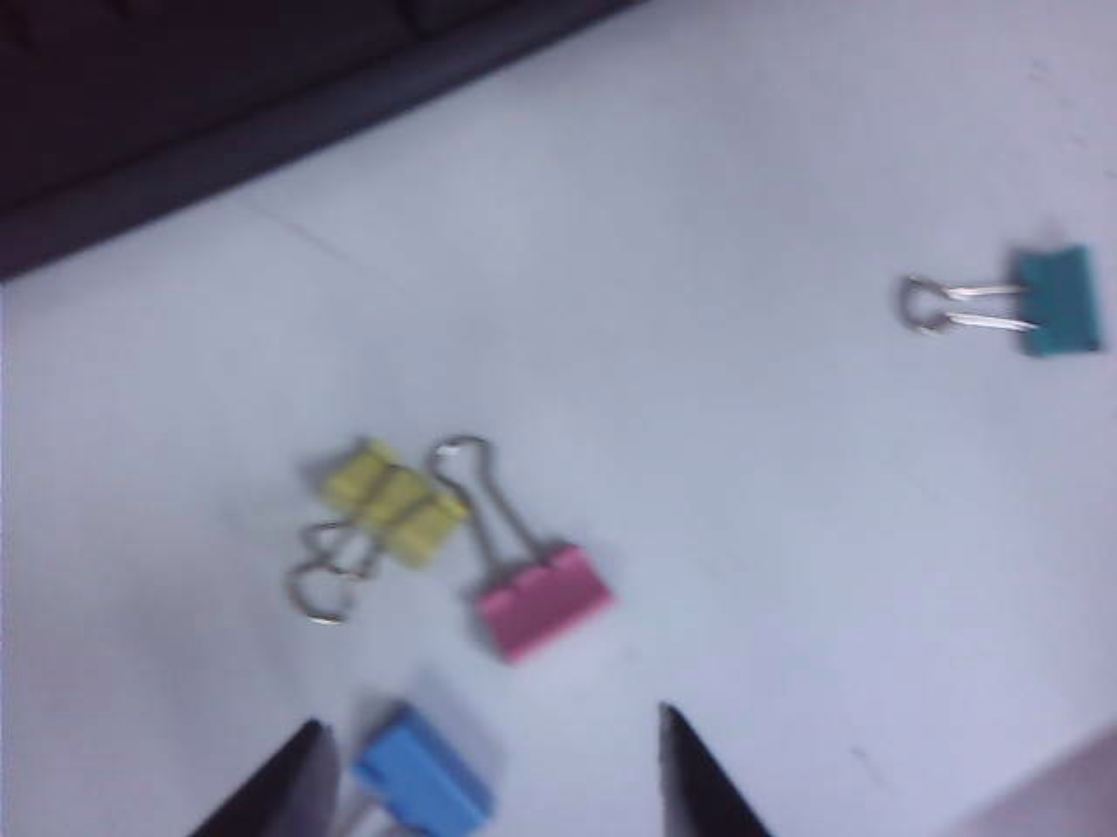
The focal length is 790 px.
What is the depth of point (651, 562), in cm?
17.3
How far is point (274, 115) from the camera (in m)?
0.161
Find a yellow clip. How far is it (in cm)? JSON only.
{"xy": [367, 497], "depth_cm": 15.9}
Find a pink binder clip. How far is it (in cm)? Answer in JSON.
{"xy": [529, 605], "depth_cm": 16.2}
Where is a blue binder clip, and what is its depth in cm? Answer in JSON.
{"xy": [1056, 323], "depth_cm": 19.7}
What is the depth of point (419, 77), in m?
0.171
